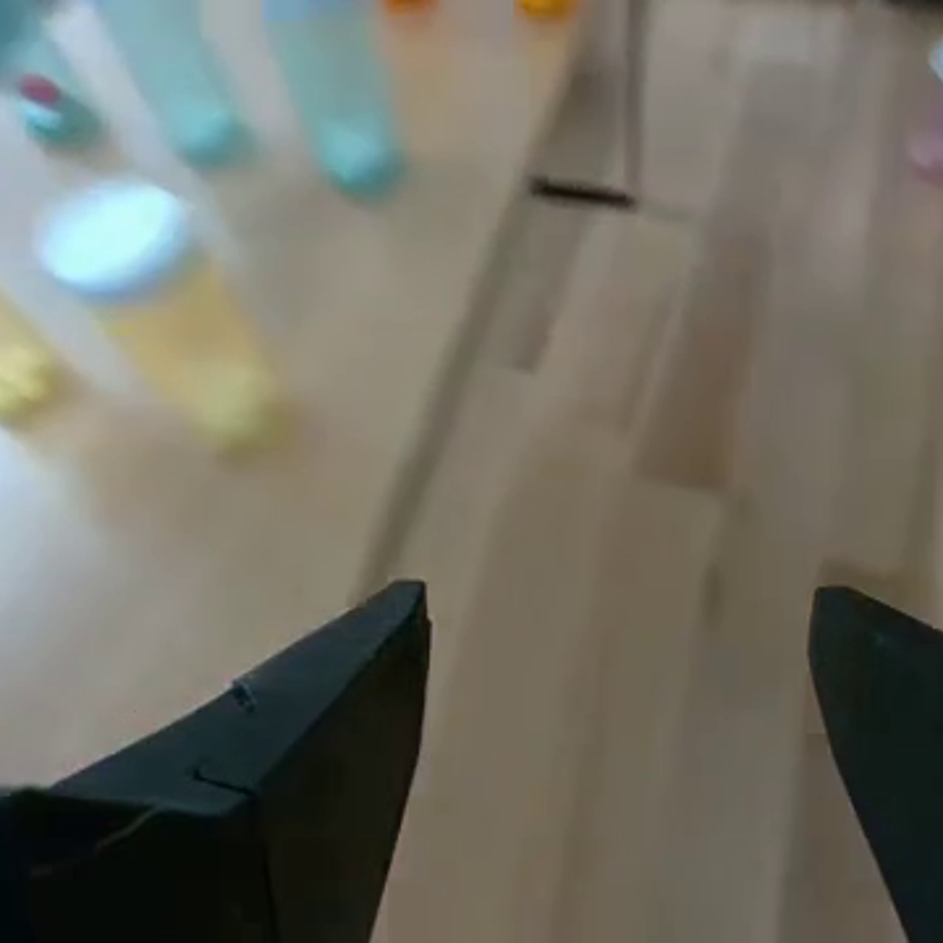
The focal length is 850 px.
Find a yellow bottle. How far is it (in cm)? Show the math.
Location: (121, 252)
Edge pixels: (125, 352), (218, 267)
Apparent size = √((218 − 125)² + (352 − 267)²) = 126 px
Actual size ≈ 2.5 cm
Distance = focal length × actual size ÷ apparent size = 850 × 2.5 ÷ 126 = 16.9 cm
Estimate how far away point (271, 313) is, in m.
0.225
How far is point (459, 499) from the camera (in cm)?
36.2
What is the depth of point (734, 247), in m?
0.420
